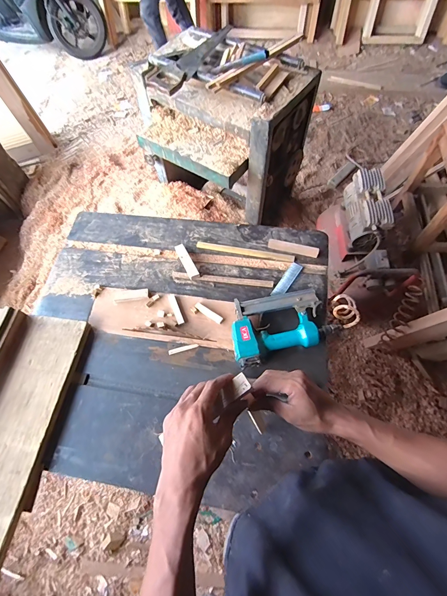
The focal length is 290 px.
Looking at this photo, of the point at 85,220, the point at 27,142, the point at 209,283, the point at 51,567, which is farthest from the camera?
the point at 27,142

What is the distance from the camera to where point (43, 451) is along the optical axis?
0.650 metres

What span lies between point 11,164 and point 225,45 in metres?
1.557

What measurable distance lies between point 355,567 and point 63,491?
54.45 inches

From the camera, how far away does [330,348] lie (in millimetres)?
1385

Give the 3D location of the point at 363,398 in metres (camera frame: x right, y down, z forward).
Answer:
(0.605, 0.436, 1.274)

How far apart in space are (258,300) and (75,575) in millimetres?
1301

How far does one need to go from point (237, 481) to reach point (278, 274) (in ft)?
1.657

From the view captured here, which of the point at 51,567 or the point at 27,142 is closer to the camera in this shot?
the point at 51,567

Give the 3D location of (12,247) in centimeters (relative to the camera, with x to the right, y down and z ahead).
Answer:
(-145.1, -35.0, 202.5)

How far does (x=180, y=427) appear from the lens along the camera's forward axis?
1.116ft

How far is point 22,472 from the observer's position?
0.629m

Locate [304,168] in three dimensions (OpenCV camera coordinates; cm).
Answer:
(56.3, -89.8, 204.1)

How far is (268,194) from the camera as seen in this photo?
5.081ft

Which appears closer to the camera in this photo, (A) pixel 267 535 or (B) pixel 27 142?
(A) pixel 267 535

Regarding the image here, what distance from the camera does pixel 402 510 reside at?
316 millimetres

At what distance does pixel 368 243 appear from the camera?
1.147 meters

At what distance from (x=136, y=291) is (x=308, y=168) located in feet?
5.601

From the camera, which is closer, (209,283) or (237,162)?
(209,283)

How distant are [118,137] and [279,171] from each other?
1.591 m

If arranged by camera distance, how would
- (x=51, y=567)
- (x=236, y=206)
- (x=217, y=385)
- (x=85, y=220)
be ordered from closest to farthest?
(x=217, y=385) < (x=85, y=220) < (x=51, y=567) < (x=236, y=206)

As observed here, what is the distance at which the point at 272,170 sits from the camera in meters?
1.472

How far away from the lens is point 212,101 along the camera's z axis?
3.948 feet
